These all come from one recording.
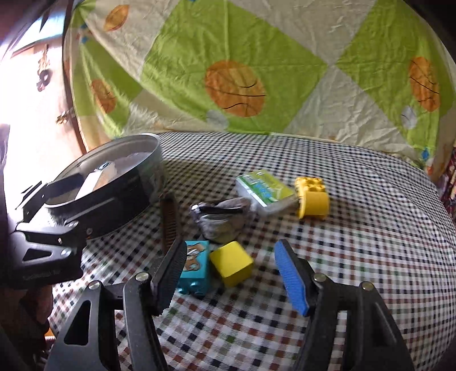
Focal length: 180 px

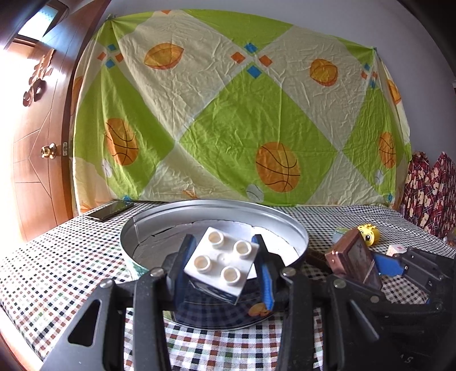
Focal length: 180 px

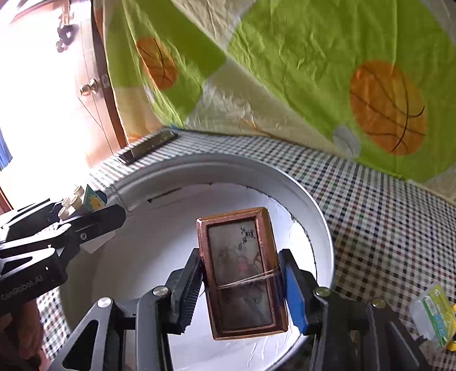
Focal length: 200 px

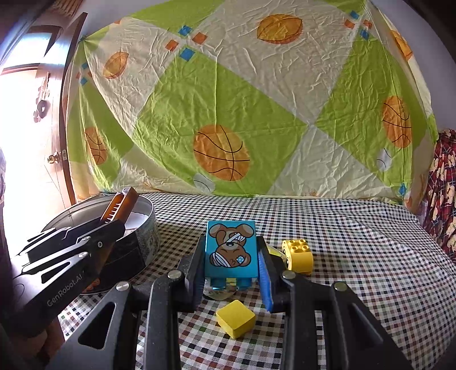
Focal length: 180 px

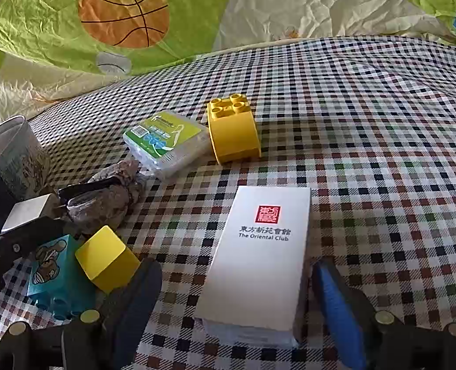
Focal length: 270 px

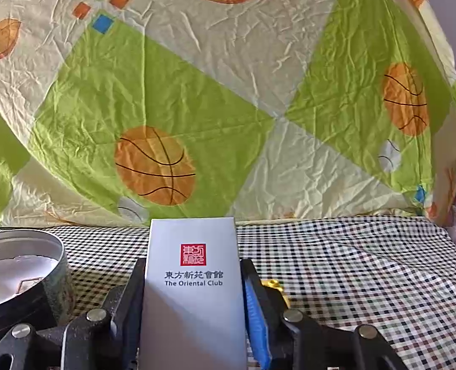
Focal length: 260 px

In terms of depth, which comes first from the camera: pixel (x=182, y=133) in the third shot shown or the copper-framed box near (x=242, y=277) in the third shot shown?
The copper-framed box near (x=242, y=277) in the third shot shown is the nearer one.
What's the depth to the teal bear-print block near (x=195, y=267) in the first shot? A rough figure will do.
About 132 mm from the camera.
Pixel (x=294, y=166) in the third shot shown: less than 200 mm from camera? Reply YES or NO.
NO
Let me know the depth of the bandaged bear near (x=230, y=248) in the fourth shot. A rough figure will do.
103 mm.
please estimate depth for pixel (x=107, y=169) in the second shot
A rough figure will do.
Pixel (x=107, y=169) in the second shot sits about 508 mm away.
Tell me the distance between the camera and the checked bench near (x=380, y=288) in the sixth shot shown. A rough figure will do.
Roughly 276 mm from the viewpoint.
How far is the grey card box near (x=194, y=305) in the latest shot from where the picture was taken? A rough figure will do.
90 mm or so.
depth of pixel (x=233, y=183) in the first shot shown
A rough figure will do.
The depth is 277 mm.
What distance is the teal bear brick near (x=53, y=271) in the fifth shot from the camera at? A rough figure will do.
The depth is 124 mm.
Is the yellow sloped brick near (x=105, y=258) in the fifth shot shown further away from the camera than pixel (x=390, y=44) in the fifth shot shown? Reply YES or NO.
NO
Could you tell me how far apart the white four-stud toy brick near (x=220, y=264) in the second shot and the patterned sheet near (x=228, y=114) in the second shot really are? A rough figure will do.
Straight line: 479 mm.
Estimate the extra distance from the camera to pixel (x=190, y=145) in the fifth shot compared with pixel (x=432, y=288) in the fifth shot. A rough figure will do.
Just about 98 mm.
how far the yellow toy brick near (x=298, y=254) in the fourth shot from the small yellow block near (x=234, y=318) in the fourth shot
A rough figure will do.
Looks like 115 mm.
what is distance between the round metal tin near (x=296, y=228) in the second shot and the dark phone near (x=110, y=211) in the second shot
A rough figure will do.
I get 476 mm.
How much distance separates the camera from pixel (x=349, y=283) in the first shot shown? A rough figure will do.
Roughly 128 mm from the viewpoint.
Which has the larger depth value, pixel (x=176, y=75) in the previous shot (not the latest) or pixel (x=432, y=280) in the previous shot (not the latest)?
It's pixel (x=176, y=75) in the previous shot (not the latest).
